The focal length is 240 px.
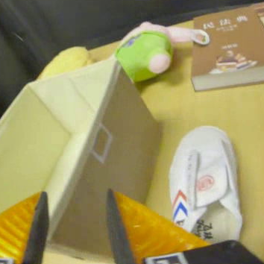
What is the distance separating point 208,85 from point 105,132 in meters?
0.263

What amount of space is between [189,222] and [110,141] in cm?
13.1

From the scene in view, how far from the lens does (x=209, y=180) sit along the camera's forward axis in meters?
0.246

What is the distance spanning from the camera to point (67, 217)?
7.36 inches

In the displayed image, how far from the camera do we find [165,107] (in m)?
0.455

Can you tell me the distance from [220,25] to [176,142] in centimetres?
36.5

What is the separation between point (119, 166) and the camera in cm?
27.4

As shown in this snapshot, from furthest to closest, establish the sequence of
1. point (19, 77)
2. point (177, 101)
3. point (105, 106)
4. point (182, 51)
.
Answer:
1. point (19, 77)
2. point (182, 51)
3. point (177, 101)
4. point (105, 106)

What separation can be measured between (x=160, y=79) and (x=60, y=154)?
10.83 inches

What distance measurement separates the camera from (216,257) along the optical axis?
7.5 centimetres

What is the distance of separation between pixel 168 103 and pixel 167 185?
0.624 feet

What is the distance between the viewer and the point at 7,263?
66 mm

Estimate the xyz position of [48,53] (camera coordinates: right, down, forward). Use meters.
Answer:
(-0.373, -0.407, 1.008)

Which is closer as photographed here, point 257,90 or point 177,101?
point 257,90

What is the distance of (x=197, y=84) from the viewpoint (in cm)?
43.9

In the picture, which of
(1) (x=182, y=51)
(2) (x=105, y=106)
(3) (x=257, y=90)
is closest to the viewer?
(2) (x=105, y=106)

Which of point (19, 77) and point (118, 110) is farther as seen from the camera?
point (19, 77)

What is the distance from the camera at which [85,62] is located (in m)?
0.594

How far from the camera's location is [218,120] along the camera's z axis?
15.22 inches

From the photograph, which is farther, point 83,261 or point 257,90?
point 257,90

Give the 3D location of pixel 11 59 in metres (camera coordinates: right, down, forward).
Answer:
(-0.517, -0.353, 0.926)

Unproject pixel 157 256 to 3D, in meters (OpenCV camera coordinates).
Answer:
(0.012, 0.052, 0.079)

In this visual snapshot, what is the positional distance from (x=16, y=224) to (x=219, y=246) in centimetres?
9.1
